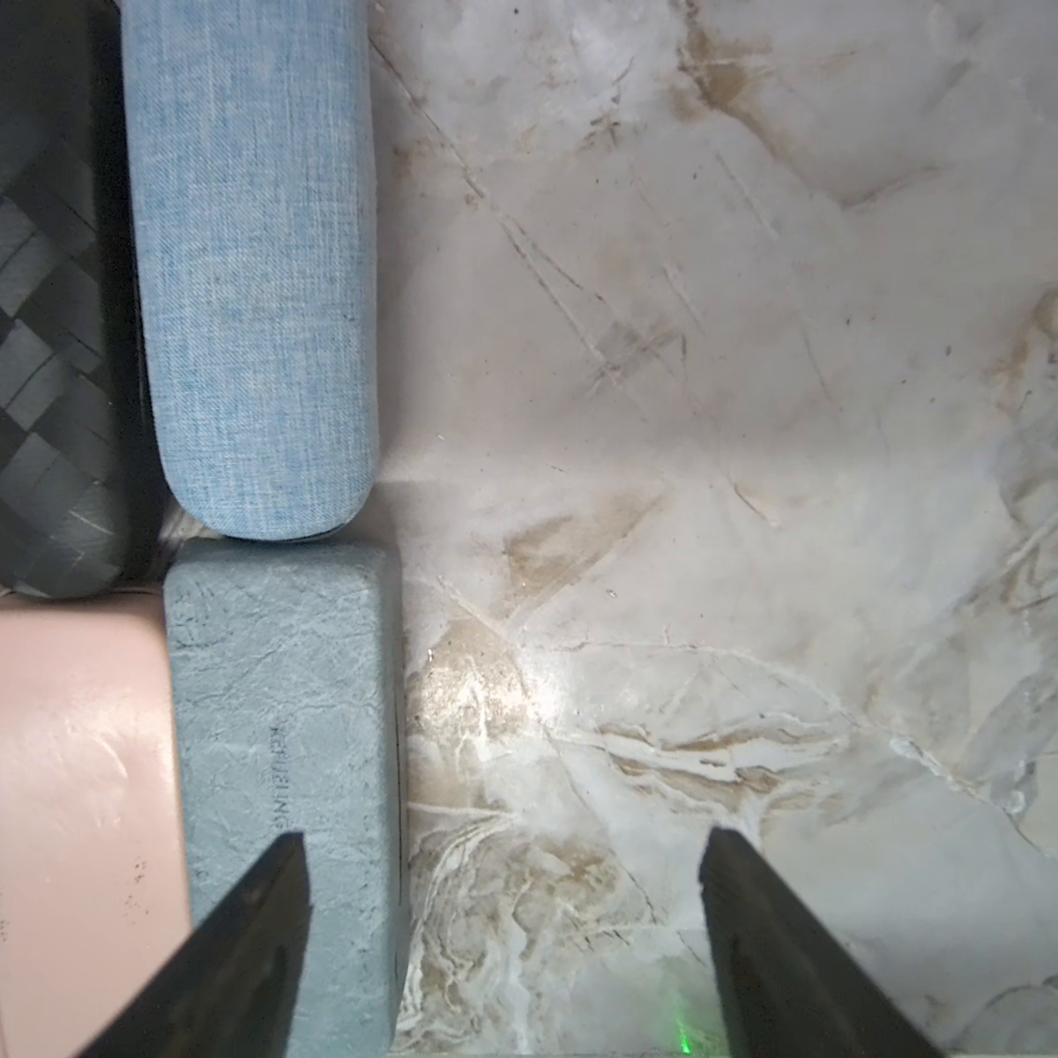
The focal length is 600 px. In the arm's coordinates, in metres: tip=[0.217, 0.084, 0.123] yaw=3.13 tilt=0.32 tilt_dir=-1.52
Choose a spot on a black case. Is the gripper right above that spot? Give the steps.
Black case: pixel (8, 71)
Going straight down, the gripper lands at: (520, 633)
Offset right in the image ≈ -0.128 m
Offset up in the image ≈ 0.146 m
Image right, in the arm's axes = (cos(yaw), sin(yaw)) = (cos(3.13), sin(3.13)) = (-1.000, 0.012)
Image up, in the arm's axes = (-sin(yaw), cos(yaw)) = (-0.012, -1.000)
Move = offset right × image right + offset up × image up = -0.128 × (-1.000, 0.012) + 0.146 × (-0.012, -1.000) = (0.126, -0.148) m
New position = tip + move = (0.217, 0.084) + (0.126, -0.148) = (0.343, -0.064) m
Distance to move = √(0.126² + (-0.148)²) = 0.194 m
Lined up (within 0.02 m)? 0.194 ≥ 0.02, so no
